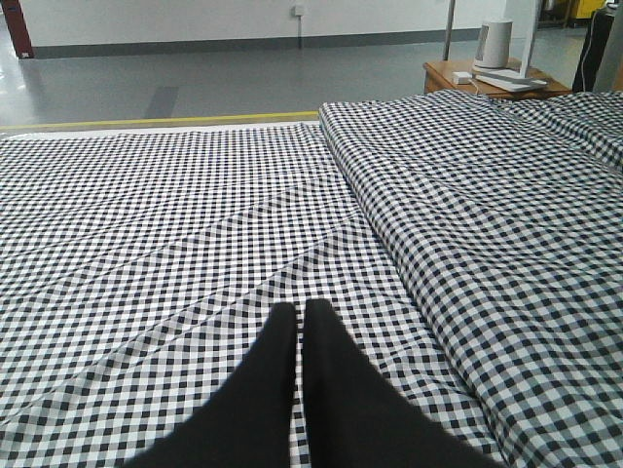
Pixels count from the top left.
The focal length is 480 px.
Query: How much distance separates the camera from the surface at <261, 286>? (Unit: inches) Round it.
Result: Roughly 31 inches.
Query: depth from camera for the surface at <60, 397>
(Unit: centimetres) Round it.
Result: Roughly 61 centimetres.
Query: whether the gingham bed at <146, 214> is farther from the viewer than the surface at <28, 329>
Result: Yes.
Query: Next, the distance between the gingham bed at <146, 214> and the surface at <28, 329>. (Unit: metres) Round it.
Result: Roughly 0.35 metres.
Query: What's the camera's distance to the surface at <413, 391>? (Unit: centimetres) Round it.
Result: Roughly 61 centimetres.
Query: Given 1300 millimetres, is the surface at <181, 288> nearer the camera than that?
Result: Yes.
